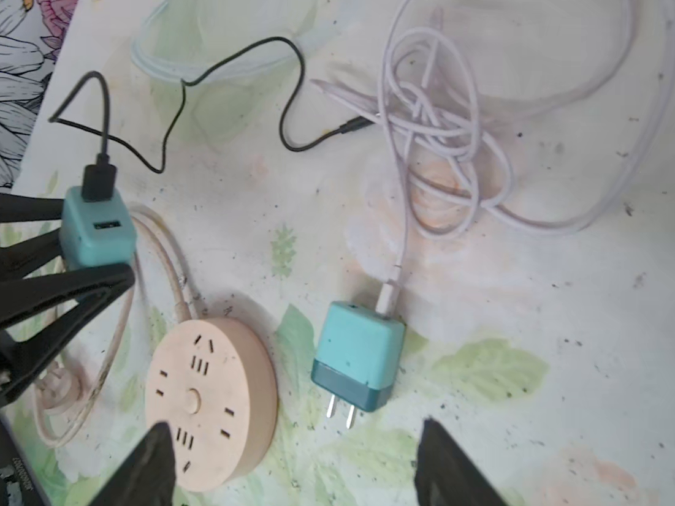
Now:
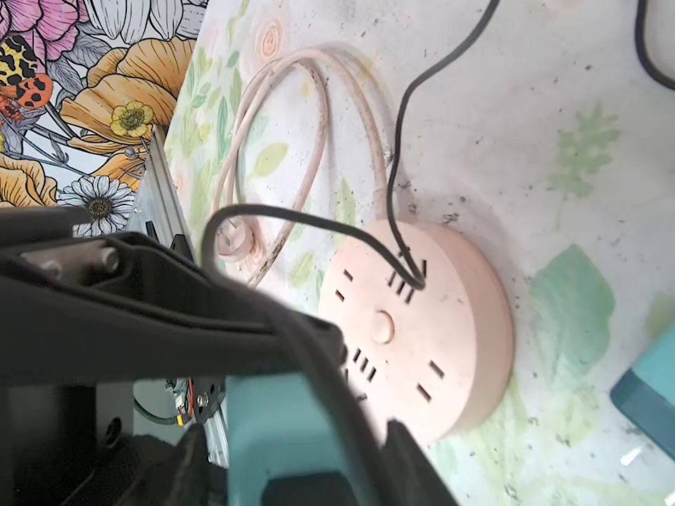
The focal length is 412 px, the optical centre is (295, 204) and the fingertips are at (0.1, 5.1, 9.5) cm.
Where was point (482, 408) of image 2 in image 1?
[263, 429]
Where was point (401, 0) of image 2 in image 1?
[175, 176]
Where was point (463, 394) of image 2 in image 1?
[246, 420]
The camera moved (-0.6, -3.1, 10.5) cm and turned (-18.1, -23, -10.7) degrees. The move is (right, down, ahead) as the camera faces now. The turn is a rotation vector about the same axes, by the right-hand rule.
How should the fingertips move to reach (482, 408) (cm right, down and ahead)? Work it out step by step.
Same point in image 1: (263, 429)
Lens distortion: small
Corrected for the turn = (263, 429) rotated by (18.1, 23, 10.7) degrees = (400, 291)
Disparity in y = 291 - 408 = -117 px
Pixels from centre = 291 - 204 = 87 px
Depth = (focal length · move down - pixels from centre · move ahead) / disparity = (412 · (-3.1) - 87 · 10.5) / (-117) = (-1277.2 - 913.5) / (-117) = -2190.7 / (-117) = 18.7 cm
Right of the camera ≈ 8.5 cm
Down from the camera ≈ 8.7 cm
From the fingertips = (right, down, depth) - fingertips = (8.5, 8.7, 18.7) - (0.1, 5.1, 9.5) = (8.4, 3.6, 9.2) cm
Between the fingers? no
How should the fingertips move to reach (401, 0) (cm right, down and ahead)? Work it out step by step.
Same point in image 1: (175, 176)
Lens distortion: small
Corrected for the turn = (175, 176) rotated by (18.1, 23, 10.7) degrees = (362, 32)
Disparity in x = 362 - 401 = -39 px
Pixels from centre = 362 - 295 = 67 px
Depth = (focal length · move right - pixels from centre · move ahead) / disparity = (412 · (-0.6) - 67 · 10.5) / (-39) = (-247.2 - 703.5) / (-39) = -950.7 / (-39) = 24.4 cm
Right of the camera ≈ 6.3 cm
Down from the camera ≈ -11.3 cm
From the fingertips = (right, down, depth) - fingertips = (6.3, -11.3, 24.4) - (0.1, 5.1, 9.5) = (6.2, -16.4, 14.9) cm
Between the fingers? no
